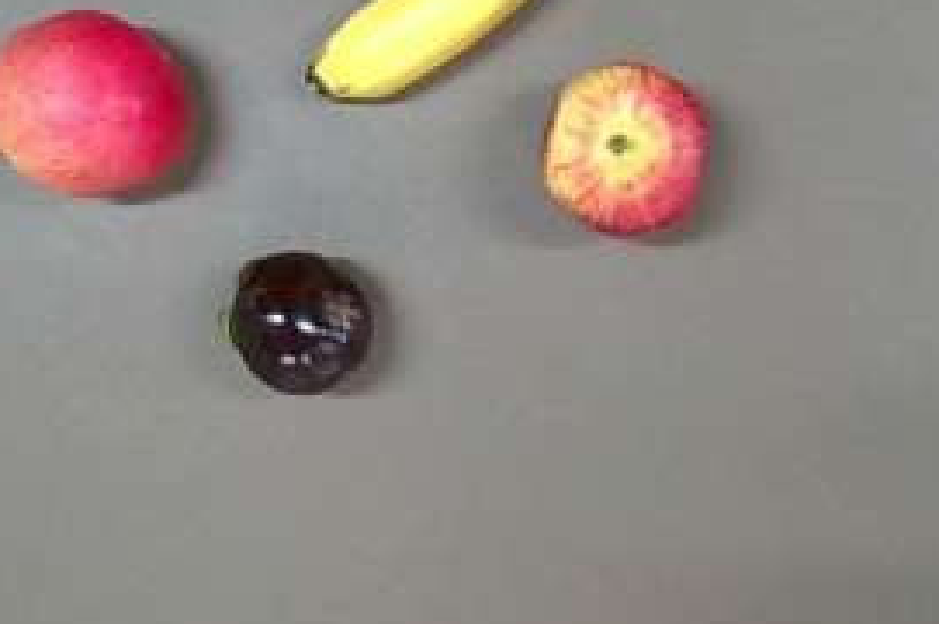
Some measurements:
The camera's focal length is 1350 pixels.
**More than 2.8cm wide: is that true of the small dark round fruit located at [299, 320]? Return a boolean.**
True

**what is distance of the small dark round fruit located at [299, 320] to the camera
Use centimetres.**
55.4cm.

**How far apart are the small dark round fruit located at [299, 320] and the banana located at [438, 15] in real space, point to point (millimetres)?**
138mm.

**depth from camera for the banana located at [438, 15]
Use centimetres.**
55.2cm.

